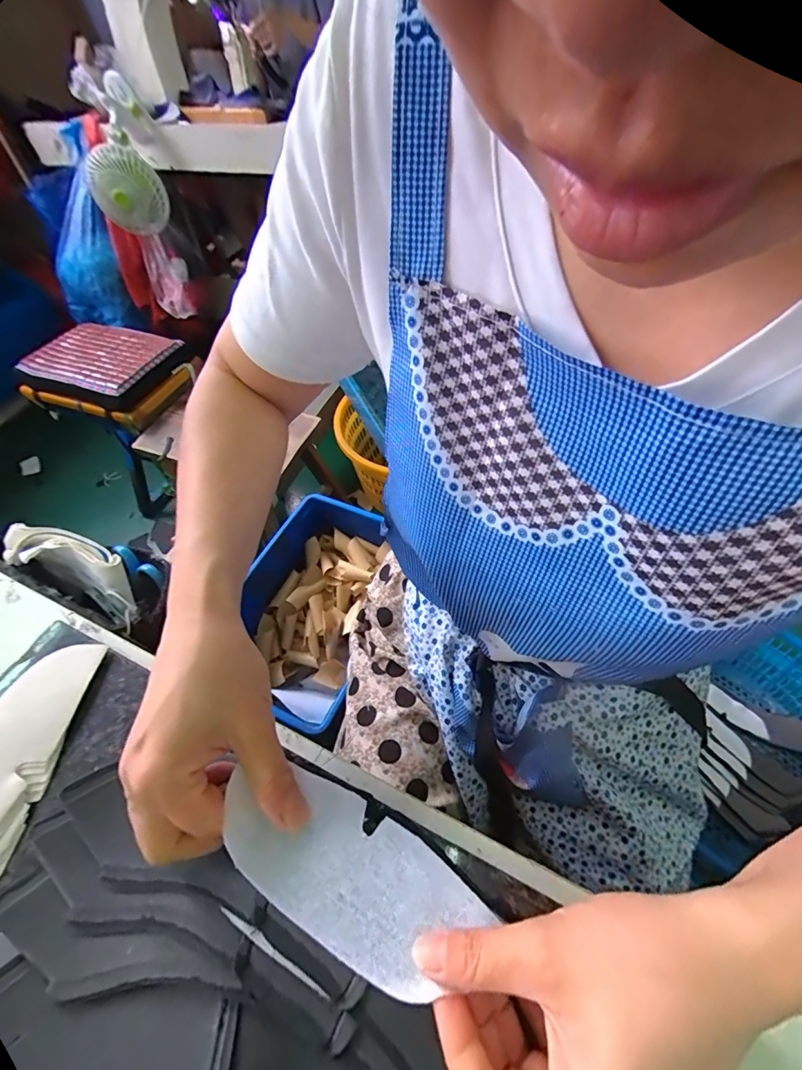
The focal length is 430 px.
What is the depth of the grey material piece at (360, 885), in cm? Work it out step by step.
Opposite edges: (225, 816), (442, 991)
True span ≈ 14.5 cm
Apparent span = √((442 - 225)² + (991 - 816)²) = 279 px
Depth = focal length × true span / apparent span = 430 × 14.5 / 279 = 22.3 cm
